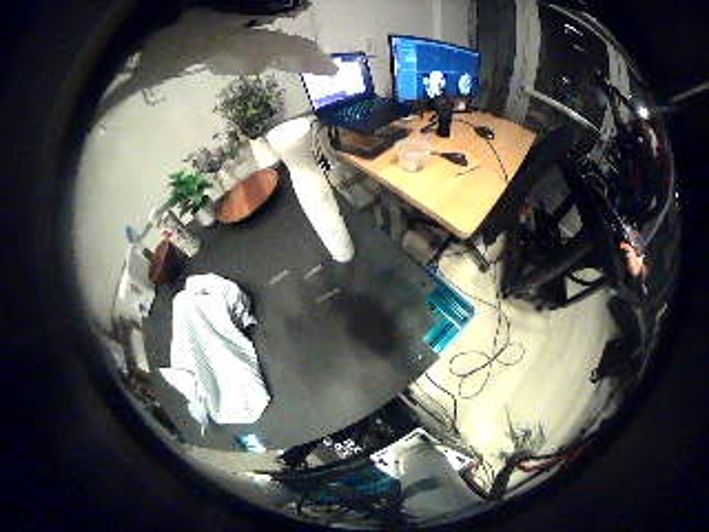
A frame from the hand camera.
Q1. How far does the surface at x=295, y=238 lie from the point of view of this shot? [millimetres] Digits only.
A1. 396

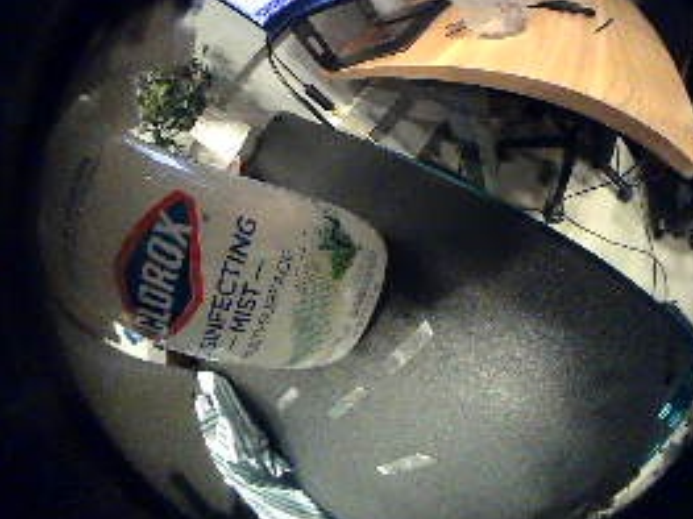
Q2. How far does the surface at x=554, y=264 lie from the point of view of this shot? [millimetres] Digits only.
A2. 67

